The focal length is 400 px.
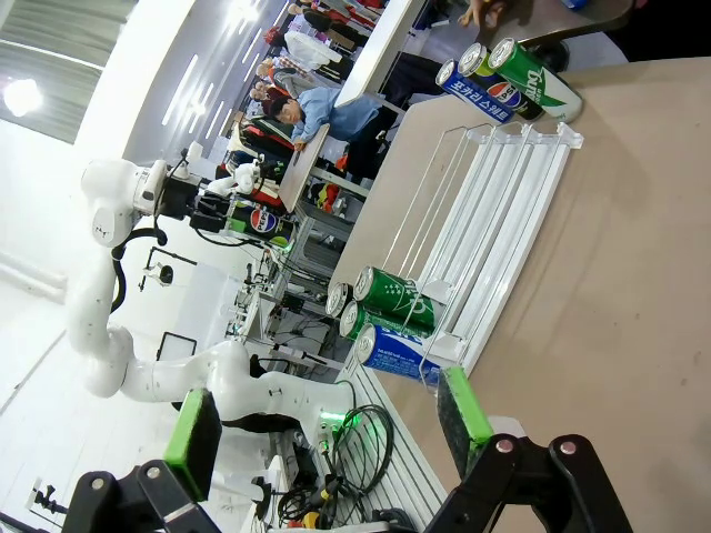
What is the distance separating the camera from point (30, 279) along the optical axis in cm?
337.9

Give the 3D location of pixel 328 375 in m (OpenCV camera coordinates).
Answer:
(-0.248, 0.865, 3.438)

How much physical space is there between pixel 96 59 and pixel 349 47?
11.335ft

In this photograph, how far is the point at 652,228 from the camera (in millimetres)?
313

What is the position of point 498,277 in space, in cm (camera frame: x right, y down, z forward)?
(18.5, 0.0, 50.3)

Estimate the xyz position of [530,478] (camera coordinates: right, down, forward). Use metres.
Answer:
(0.045, 0.052, 0.088)

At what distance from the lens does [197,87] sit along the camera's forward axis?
506.6 cm

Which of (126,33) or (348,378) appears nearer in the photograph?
(348,378)

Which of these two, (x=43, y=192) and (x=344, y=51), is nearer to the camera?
(x=43, y=192)

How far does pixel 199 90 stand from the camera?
5.15 meters

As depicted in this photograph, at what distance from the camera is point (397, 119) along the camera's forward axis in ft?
9.61

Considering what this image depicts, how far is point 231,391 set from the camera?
2.912 ft

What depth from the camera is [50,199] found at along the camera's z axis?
3433 mm

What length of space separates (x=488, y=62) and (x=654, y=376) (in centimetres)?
41.0

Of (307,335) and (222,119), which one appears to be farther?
(222,119)

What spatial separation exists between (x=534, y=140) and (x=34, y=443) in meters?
3.46

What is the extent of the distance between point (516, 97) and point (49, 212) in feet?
15.31

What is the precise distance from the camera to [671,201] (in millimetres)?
296

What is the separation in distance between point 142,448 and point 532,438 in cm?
327.4

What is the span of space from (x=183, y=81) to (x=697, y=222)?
222.44 inches

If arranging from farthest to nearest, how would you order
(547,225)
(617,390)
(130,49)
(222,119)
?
(222,119), (130,49), (547,225), (617,390)

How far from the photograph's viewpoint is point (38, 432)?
2.23m

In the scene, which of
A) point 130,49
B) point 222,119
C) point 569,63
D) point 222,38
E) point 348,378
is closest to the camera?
point 348,378
